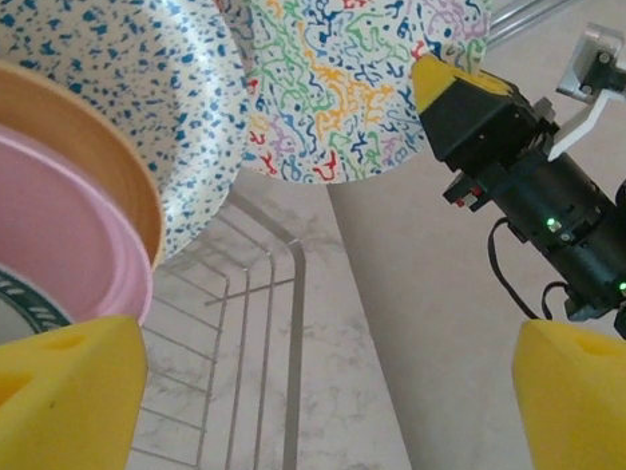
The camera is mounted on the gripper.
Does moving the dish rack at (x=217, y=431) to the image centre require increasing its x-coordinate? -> yes
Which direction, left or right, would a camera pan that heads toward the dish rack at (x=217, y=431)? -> left
